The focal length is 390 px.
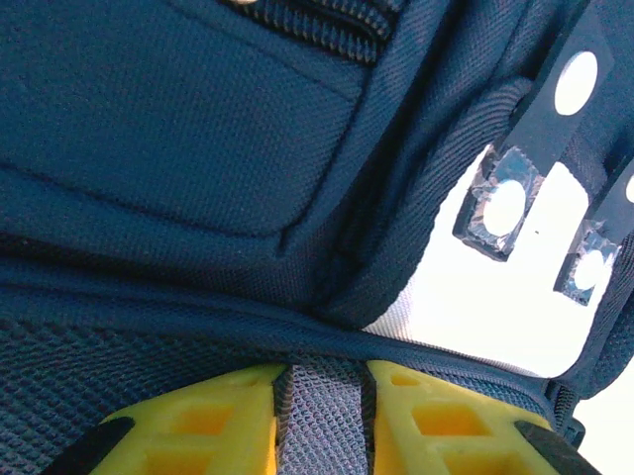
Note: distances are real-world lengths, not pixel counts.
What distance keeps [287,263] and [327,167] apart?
0.023 meters

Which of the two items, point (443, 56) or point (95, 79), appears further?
point (443, 56)

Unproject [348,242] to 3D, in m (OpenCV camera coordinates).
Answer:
(0.007, 0.001, 0.091)

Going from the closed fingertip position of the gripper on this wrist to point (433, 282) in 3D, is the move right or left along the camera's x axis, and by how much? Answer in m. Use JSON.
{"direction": "right", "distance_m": 0.028}

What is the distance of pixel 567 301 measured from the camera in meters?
0.108

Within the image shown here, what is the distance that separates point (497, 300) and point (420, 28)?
0.065 meters

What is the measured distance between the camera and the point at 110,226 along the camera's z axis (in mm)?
66

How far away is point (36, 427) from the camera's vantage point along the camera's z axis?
71 mm

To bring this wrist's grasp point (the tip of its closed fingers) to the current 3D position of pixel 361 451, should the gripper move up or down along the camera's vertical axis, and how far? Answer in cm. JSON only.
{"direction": "down", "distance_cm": 2.3}

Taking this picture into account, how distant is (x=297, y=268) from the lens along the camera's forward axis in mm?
89

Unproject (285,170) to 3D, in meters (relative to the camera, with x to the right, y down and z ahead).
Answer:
(-0.006, -0.013, 0.076)

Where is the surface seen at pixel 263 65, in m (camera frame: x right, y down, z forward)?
(-0.010, -0.030, 0.068)

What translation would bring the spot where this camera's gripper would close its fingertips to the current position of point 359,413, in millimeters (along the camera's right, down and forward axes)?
(10, 11, 5)

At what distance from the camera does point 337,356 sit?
0.307ft

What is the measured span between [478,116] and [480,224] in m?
0.027

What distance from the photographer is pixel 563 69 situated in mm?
89

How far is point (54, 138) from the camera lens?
0.061 meters

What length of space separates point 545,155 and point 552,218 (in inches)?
0.81

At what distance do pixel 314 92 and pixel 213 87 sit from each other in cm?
1.9

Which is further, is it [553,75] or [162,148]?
[553,75]

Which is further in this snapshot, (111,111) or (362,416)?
(362,416)

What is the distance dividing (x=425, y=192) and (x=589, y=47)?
0.053 meters

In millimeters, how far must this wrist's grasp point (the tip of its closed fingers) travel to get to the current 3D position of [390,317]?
23

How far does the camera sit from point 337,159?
79 mm

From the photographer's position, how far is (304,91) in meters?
0.072
